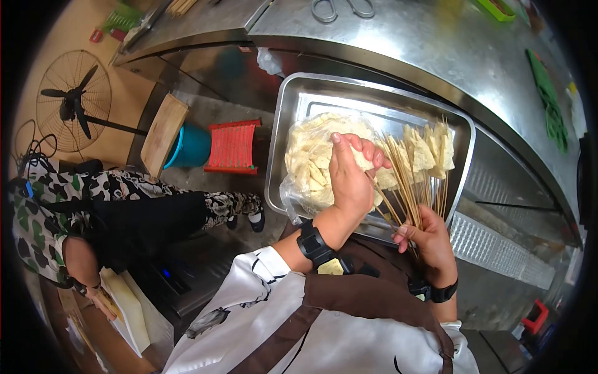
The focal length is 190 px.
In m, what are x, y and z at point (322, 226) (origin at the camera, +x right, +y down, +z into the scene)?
(0.031, 0.062, 0.259)

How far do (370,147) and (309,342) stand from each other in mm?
241

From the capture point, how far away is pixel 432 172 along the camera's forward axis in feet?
0.93

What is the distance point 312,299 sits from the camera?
0.17m

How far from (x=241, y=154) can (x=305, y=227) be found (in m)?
0.64

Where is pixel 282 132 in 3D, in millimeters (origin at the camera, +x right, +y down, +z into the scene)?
(-36, -99, 382)

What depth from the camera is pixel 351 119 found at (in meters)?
0.35

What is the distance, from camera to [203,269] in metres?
0.67

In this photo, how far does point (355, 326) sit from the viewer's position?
156 millimetres

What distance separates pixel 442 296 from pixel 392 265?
0.12 metres

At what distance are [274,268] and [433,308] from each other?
31.1 centimetres

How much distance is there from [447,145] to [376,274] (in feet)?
0.78

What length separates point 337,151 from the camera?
250mm

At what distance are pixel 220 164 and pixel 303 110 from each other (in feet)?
2.02

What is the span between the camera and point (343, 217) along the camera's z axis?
0.810 feet

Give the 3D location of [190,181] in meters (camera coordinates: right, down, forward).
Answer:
(-0.837, 0.007, 1.283)

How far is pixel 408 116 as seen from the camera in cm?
31.6

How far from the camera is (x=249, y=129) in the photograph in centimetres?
81.7
